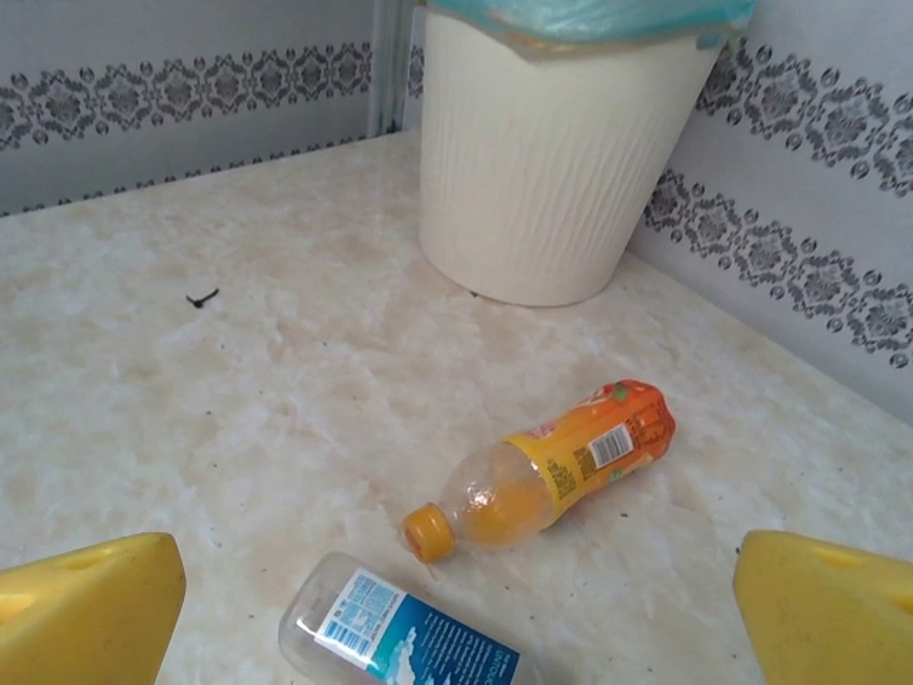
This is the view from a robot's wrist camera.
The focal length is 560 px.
Query: Give your best guess for how wide the orange-juice bottle is.
A: 84 mm
B: 126 mm
C: 55 mm
Result: C
Query: What distance separates the label seen at <619, 428> from the orange-juice bottle seen at <511, 488>?
A: 843 mm
B: 401 mm
C: 91 mm
D: 191 mm
Result: C
Query: How far away does the orange-juice bottle sit from the point where this was shot?
A: 195 mm
B: 336 mm
Result: B
Query: So how far away from us is the label seen at <619, 428> in this picture?
A: 1171 mm
B: 375 mm
C: 2070 mm
D: 662 mm
Result: B
